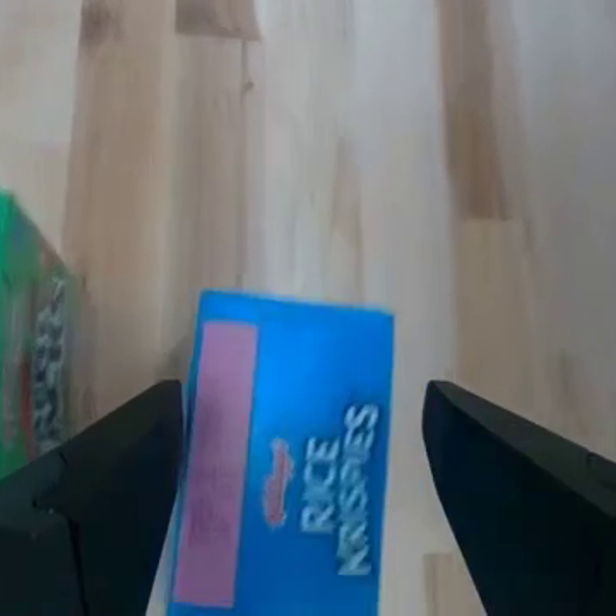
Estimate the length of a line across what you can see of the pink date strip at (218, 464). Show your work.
Physical size ≈ 1.1 cm
Opposite edges: (189, 461), (245, 467)
Size in pixels = √((245 − 189)² + (467 − 461)²) = 56 px
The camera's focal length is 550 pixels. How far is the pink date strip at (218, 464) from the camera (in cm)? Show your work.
Depth = focal length × physical size / size in pixels = 550 × 1.1 / 56 = 10.8 cm
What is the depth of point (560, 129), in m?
0.278
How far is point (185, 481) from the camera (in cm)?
10.6
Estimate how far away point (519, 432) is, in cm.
8.1
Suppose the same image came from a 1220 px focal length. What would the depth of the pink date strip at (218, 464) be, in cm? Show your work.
Depth = focal length × physical size / size in pixels = 1220 × 1.1 / 56 = 24.0 cm
